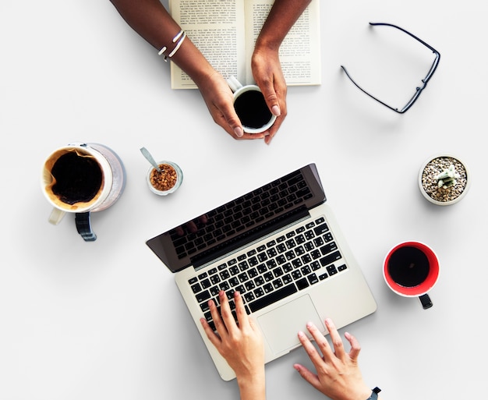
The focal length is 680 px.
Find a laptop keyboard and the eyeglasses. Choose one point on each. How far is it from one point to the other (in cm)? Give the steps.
Laptop keyboard: pixel (272, 270), depth ≈ 120.8 cm
Eyeglasses: pixel (423, 80), depth ≈ 123.4 cm
Gap across the image ≈ 44.1 cm
Depth gap = 123.4 − 120.8 = 2.6 cm
Total distance = √(gap across the image² + depth gap²) = √(44.1² + 2.6²) = 44.2 cm
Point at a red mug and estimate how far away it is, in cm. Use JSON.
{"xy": [411, 270], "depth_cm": 121.6}
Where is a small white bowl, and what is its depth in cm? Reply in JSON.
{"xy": [463, 176], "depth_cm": 120.6}
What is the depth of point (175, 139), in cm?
124.4
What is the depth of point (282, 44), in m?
1.239
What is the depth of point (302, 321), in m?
1.219
